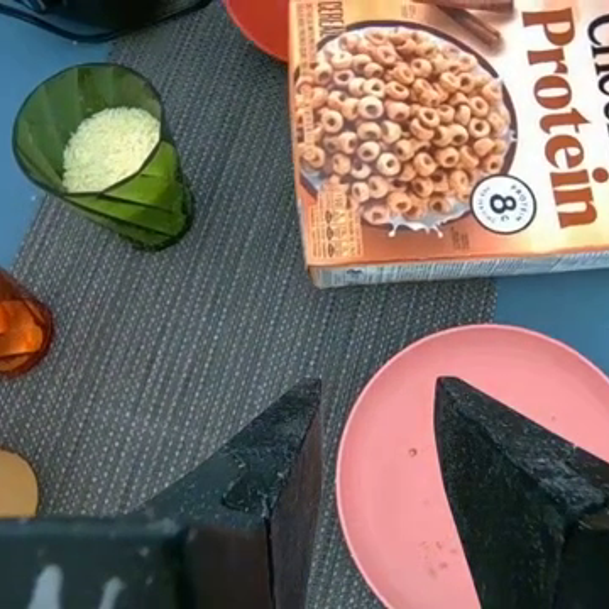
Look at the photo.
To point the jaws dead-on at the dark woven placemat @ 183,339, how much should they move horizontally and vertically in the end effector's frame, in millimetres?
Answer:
Left: 122 millimetres and down: 97 millimetres
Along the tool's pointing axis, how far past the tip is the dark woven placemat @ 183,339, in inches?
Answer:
10.3 inches
